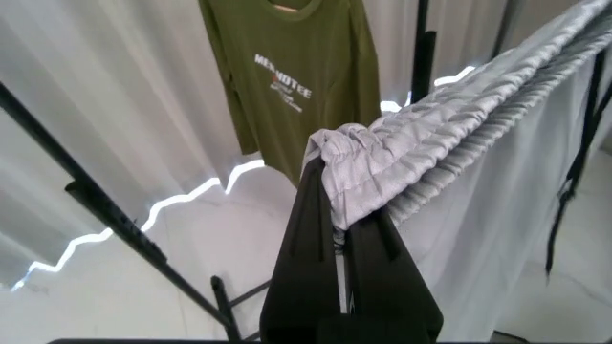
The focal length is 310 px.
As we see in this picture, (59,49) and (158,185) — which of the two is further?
(158,185)

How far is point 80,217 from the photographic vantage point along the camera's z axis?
1322mm

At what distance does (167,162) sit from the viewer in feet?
4.43

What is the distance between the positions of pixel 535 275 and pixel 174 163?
1418 millimetres

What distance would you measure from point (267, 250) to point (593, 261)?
109.9 cm

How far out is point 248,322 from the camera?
103.8 centimetres

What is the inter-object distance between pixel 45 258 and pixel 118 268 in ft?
1.07

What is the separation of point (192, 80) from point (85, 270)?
0.91m

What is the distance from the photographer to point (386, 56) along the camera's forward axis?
1.50 metres

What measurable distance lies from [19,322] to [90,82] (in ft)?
3.14

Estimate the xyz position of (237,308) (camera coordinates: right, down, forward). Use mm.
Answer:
(-231, 467, 1077)

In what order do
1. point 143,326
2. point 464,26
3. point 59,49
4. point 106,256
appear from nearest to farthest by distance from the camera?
point 59,49, point 143,326, point 106,256, point 464,26

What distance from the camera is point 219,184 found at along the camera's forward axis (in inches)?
58.16

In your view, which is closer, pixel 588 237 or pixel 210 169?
pixel 588 237

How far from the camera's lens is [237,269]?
3.882 ft

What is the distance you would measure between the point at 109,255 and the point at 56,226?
0.813ft

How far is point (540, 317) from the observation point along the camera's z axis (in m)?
0.91

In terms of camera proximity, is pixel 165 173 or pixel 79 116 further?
pixel 165 173

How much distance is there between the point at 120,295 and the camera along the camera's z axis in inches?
46.57

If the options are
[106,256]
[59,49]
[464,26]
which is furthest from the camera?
[464,26]

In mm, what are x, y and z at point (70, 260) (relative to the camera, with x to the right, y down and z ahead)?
(-1016, 374, 1334)

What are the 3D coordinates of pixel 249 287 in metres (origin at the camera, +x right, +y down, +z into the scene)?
(-0.199, 0.411, 1.126)

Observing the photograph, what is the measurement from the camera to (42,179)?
1.15 meters
